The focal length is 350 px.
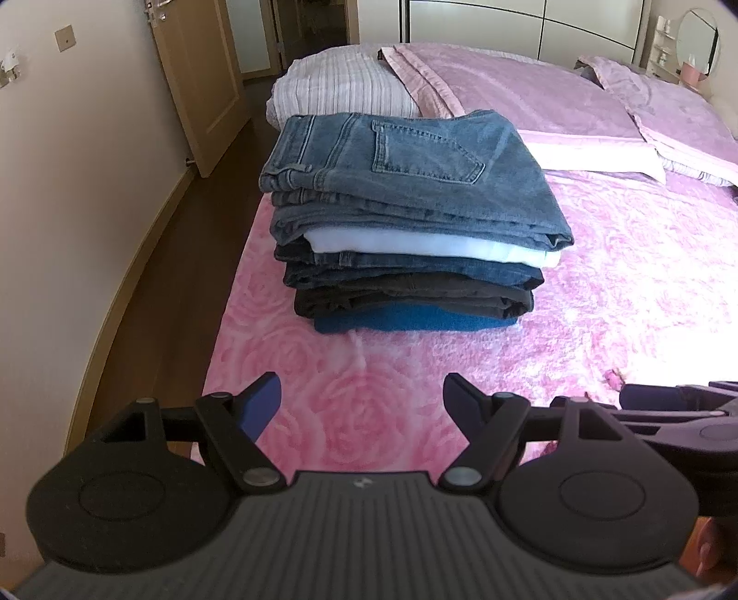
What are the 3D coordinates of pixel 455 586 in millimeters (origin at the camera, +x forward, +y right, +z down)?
(36, 13, 41)

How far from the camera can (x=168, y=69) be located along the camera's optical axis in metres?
1.112

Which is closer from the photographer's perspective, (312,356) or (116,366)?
(312,356)

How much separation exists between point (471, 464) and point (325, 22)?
4311 mm

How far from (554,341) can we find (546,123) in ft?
1.696

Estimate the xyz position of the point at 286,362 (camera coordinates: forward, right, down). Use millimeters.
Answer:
(428, -95, 78)

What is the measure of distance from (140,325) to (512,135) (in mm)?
1306

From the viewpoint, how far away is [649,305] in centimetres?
46.4

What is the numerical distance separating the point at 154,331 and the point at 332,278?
1036 mm

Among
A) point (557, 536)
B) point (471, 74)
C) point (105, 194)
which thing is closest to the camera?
point (557, 536)

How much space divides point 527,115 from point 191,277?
1.249m

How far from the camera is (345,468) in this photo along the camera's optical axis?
0.346 meters

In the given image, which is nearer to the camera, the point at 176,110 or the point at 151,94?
the point at 151,94

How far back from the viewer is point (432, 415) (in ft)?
1.256

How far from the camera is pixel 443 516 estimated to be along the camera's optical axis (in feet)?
0.166

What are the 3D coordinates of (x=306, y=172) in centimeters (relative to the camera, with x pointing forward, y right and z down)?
(32.1, -5.4, -12.6)

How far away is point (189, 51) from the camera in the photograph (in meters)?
1.200

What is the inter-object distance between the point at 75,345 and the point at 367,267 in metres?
1.134

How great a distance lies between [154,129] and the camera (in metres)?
1.221

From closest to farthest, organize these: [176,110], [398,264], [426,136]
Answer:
[398,264], [426,136], [176,110]

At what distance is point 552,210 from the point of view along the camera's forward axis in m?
0.323

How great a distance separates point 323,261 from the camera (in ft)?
1.169

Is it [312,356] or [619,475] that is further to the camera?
[312,356]
